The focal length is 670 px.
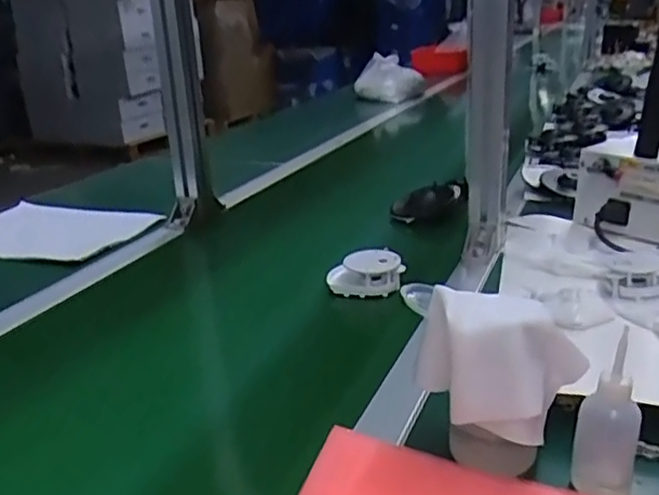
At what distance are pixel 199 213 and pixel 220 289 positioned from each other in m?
0.12

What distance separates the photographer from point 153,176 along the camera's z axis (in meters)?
0.98

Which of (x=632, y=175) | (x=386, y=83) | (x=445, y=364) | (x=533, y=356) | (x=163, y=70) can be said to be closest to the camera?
(x=533, y=356)

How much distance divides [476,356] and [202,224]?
2.038ft

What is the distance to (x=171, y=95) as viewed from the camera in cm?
95.8

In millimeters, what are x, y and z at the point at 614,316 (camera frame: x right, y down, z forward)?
(261, 63, 613)

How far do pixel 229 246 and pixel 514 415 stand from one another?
2.030 feet

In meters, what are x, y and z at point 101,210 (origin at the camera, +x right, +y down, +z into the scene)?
(-0.343, -0.056, 1.003)

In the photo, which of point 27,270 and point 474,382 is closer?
point 474,382

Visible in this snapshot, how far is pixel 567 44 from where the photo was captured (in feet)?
8.01

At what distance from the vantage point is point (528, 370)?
1.348ft

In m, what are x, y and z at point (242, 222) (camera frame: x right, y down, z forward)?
(-0.123, -0.036, 0.941)

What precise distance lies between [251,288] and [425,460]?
59.7 centimetres

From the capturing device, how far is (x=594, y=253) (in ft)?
2.48

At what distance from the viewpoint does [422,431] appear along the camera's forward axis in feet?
1.63

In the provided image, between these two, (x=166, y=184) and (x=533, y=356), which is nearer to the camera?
(x=533, y=356)

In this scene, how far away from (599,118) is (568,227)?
0.50 meters

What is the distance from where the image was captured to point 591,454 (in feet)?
1.41

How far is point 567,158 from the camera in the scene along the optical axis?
1030 mm

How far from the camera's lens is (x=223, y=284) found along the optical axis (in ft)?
3.31

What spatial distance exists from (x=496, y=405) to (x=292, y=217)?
1.768ft

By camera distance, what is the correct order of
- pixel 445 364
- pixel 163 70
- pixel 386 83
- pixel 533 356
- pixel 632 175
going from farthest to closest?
pixel 386 83
pixel 163 70
pixel 632 175
pixel 445 364
pixel 533 356

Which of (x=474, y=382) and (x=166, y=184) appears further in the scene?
(x=166, y=184)
